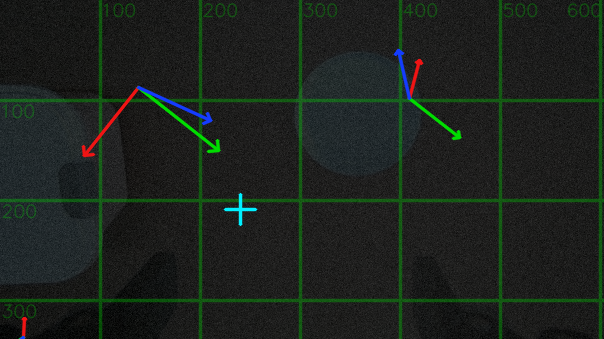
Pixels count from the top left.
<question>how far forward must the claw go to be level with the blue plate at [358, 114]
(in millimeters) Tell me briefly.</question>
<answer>Looks like 437 millimeters.</answer>
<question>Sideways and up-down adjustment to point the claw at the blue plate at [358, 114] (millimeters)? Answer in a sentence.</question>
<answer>Adjust 66 millimeters to the right and 15 millimeters up.</answer>
